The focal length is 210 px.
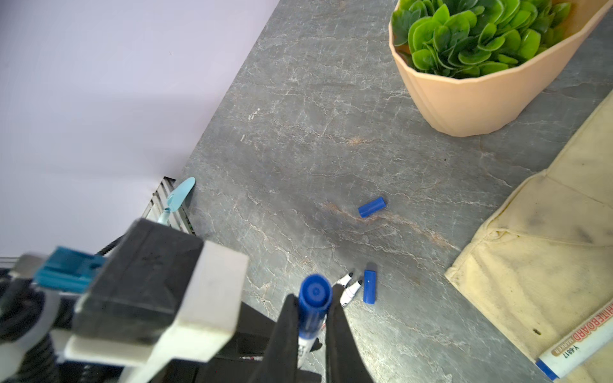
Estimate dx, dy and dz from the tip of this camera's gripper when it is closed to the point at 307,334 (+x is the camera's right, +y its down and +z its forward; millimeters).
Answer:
(0, 13, 3)

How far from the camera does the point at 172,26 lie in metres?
0.468

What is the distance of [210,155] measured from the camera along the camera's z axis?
20.99 inches

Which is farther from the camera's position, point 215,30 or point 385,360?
point 215,30

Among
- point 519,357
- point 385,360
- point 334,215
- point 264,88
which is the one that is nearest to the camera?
point 519,357

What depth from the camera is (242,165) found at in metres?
0.456

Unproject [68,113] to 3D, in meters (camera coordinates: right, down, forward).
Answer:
(-0.504, -0.137, 0.447)

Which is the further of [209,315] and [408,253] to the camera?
[408,253]

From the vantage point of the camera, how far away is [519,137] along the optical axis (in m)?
0.224

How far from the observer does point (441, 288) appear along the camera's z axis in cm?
22.6

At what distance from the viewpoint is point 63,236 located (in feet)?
1.825

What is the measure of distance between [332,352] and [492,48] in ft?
0.677

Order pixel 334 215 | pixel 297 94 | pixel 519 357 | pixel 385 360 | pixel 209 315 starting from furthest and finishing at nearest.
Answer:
pixel 297 94, pixel 334 215, pixel 385 360, pixel 519 357, pixel 209 315

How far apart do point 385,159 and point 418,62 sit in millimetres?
133

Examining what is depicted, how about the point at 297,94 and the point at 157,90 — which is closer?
the point at 297,94

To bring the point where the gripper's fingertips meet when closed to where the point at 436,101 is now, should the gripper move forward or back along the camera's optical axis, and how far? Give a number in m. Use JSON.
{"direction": "forward", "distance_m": 0.095}

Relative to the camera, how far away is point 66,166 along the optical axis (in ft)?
1.601

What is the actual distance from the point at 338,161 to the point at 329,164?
0.015 m

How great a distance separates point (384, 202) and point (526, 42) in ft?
0.594

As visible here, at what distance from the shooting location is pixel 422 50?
0.176 metres

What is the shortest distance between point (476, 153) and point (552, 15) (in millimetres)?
118

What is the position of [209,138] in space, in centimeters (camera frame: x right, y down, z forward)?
(-26.1, -11.3, 55.7)

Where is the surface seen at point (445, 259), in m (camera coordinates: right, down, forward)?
(0.145, 0.076, 0.231)

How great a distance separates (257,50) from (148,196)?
495 millimetres

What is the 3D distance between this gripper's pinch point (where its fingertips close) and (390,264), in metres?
0.194

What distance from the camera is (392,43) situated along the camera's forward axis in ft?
0.627

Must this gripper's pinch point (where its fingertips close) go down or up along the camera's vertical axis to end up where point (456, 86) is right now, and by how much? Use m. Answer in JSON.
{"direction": "up", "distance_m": 0.118}
